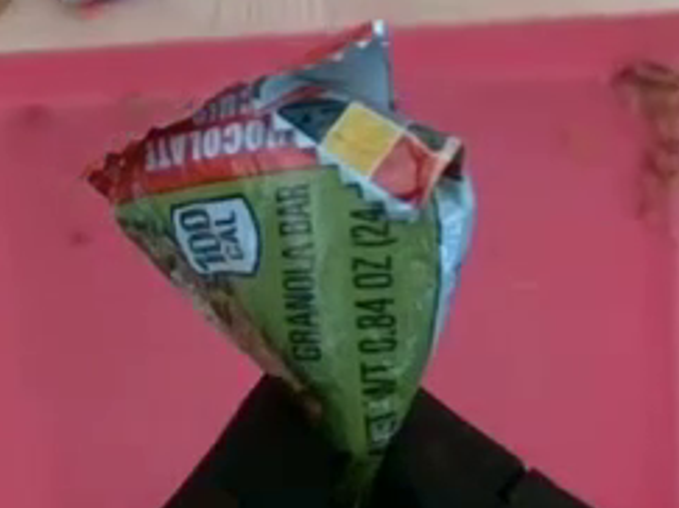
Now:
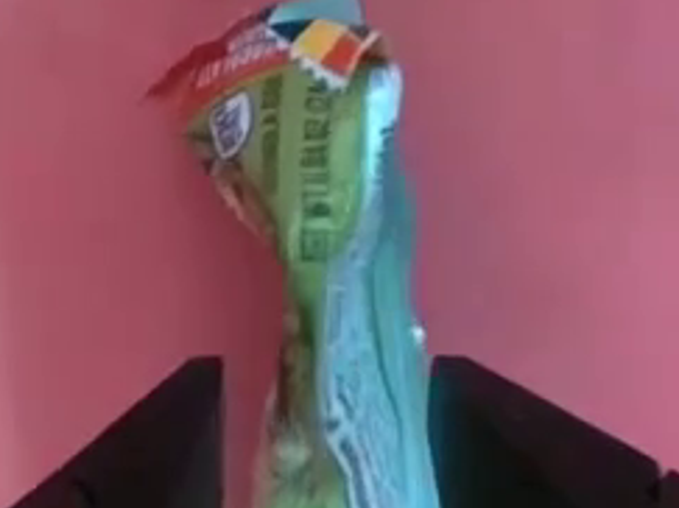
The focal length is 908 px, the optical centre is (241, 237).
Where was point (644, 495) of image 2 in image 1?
on the gripper
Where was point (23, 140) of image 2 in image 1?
out of view
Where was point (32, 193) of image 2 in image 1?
out of view
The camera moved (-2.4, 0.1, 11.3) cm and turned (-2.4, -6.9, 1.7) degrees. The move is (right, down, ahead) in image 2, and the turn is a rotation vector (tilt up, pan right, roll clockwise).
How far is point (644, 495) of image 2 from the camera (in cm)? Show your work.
Match in image 1: it moves with the camera, so can't triangulate
Depth ~ 6.9 cm
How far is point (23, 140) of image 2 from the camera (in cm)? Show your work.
Match in image 1: out of view, so can't triangulate
Depth ~ 14.4 cm
